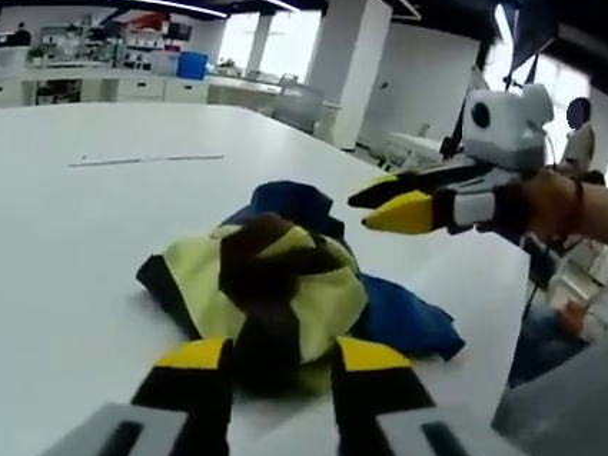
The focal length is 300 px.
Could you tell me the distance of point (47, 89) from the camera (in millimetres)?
2929

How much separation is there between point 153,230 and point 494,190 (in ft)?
1.04

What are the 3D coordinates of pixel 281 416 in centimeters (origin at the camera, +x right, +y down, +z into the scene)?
(-1.2, 11.9, 16.3)

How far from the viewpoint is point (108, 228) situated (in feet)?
0.88

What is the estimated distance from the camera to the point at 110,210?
0.981 feet

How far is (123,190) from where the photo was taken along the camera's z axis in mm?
346

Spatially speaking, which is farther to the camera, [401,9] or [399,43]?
[399,43]

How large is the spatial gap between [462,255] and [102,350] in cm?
50.3

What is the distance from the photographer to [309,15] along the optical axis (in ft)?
16.05

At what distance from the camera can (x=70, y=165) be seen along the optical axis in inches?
14.12

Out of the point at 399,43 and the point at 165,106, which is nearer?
the point at 165,106

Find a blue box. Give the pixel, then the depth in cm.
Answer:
(192, 65), 228.1 cm

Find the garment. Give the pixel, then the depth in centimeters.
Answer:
[268,286], 18.5 centimeters

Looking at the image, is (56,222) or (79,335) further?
(56,222)

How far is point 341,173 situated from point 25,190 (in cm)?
61.2

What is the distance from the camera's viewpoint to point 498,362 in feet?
0.80

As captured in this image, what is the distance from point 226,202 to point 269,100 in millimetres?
2988

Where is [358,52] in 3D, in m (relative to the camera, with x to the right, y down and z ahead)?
(0.880, -2.652, 3.981)

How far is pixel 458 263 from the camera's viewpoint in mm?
427
